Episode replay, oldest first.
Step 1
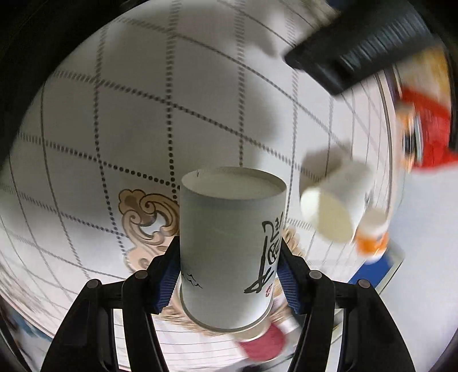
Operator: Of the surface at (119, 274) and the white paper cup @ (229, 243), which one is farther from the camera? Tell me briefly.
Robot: It would be the surface at (119, 274).
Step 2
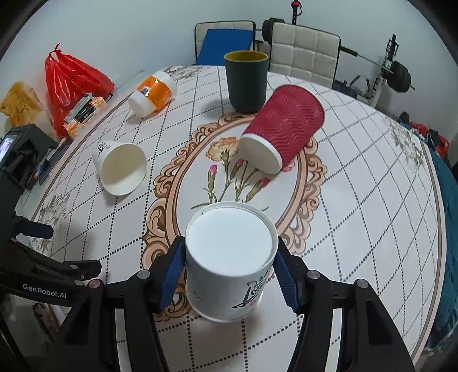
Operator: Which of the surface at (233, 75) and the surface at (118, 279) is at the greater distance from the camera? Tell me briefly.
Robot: The surface at (233, 75), it's more distant.
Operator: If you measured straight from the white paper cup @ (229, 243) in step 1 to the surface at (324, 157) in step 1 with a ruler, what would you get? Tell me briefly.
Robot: approx 0.148 metres
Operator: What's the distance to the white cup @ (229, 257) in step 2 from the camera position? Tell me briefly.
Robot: Its depth is about 0.087 metres.
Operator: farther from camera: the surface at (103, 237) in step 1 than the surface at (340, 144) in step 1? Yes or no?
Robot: No
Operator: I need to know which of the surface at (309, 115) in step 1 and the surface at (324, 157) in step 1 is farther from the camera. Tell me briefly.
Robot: My answer is the surface at (324, 157) in step 1.
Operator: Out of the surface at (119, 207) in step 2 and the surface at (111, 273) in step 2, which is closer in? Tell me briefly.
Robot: Closer: the surface at (111, 273) in step 2
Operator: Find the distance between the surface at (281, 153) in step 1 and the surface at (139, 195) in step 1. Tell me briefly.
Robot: About 0.116 metres.
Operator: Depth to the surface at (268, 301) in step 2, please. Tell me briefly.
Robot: 0.133 metres or so.
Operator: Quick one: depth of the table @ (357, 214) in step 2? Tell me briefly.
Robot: It's about 0.162 metres away.
